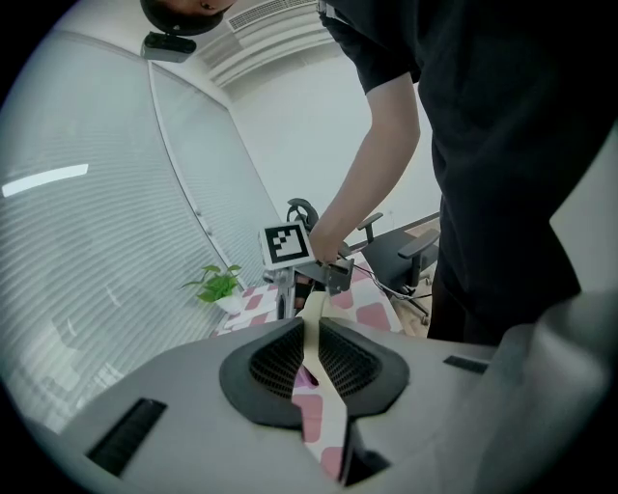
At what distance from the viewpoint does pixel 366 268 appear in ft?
1.458

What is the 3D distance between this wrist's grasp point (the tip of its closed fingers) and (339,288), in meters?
0.127

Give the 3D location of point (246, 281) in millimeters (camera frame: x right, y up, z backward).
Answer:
(-359, -201, -772)

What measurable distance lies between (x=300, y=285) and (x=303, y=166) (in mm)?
1524

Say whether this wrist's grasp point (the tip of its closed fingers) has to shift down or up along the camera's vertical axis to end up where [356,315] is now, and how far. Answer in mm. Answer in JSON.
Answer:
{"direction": "down", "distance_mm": 107}

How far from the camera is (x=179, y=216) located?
501mm

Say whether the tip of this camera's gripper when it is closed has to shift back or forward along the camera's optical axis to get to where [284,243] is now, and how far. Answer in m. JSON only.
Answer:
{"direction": "forward", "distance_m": 0.084}

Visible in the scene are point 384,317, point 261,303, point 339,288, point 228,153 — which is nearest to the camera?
point 339,288

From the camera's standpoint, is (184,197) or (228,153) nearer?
(184,197)

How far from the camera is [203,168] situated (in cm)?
69.3

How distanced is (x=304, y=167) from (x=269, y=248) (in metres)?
1.504

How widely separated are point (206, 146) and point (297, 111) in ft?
3.446

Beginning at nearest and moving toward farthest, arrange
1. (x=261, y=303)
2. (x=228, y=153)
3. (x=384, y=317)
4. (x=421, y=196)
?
1. (x=384, y=317)
2. (x=261, y=303)
3. (x=228, y=153)
4. (x=421, y=196)

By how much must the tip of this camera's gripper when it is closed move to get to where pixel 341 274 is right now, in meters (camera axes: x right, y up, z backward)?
(0.043, 0.006, -0.126)

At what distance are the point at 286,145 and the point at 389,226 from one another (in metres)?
1.599

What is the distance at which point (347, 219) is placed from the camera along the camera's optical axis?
231 mm

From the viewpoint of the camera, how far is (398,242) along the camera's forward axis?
97.2 centimetres

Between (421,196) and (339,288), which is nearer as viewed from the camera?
(339,288)

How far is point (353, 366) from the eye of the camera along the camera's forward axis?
0.062 m

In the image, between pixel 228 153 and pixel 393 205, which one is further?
pixel 393 205

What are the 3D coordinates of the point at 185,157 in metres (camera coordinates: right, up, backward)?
(-0.671, 0.476, -0.571)

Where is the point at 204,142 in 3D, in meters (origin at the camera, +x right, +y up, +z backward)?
(-0.718, 0.703, -0.733)

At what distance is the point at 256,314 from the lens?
459 millimetres

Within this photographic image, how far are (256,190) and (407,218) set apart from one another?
1.908 metres

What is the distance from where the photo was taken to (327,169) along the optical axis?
4.728ft

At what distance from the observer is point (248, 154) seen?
1.359 meters

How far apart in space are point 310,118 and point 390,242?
1.468 m
